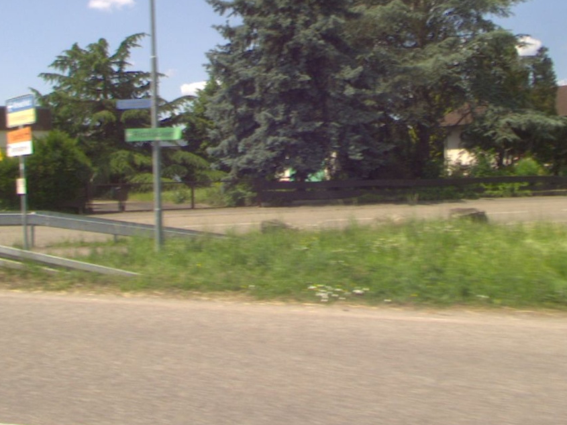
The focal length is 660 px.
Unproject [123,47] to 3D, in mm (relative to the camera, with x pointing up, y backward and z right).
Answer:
(11266, -46333, -11376)

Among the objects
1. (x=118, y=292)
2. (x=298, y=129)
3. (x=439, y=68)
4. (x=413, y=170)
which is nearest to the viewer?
(x=118, y=292)

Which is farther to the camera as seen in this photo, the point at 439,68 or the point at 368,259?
the point at 439,68

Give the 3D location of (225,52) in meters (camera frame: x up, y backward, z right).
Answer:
(6.63, -28.05, -2.49)

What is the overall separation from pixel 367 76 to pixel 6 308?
68.9 ft

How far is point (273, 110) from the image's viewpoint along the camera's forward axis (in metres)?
25.7

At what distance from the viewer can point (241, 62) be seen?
1042 inches

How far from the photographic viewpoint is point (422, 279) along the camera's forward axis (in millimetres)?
8496

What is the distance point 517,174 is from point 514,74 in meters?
6.78

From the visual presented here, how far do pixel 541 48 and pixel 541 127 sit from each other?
592 cm

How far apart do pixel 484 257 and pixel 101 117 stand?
34.9 m

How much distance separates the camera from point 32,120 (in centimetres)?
1062

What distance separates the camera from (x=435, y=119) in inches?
1371

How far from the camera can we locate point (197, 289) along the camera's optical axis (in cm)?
882

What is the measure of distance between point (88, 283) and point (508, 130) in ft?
87.6

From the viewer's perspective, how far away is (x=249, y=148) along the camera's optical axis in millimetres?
26122

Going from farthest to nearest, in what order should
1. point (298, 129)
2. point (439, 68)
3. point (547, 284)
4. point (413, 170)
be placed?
point (413, 170)
point (439, 68)
point (298, 129)
point (547, 284)

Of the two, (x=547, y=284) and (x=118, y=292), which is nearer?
(x=547, y=284)

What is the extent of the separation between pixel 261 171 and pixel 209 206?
3513 millimetres

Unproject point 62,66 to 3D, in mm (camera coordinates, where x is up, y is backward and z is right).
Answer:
(10083, -46779, -15831)

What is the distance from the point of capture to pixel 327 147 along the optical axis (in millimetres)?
30417

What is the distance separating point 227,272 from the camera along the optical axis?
32.4 ft

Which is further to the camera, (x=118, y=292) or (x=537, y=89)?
(x=537, y=89)
